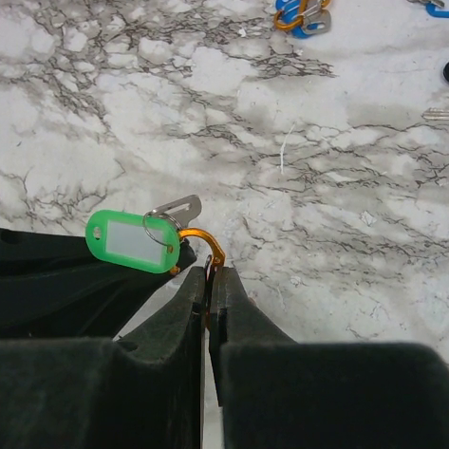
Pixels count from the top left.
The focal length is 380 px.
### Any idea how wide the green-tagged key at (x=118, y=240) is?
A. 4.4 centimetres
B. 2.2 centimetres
B.

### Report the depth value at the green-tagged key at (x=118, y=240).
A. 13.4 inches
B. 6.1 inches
B.

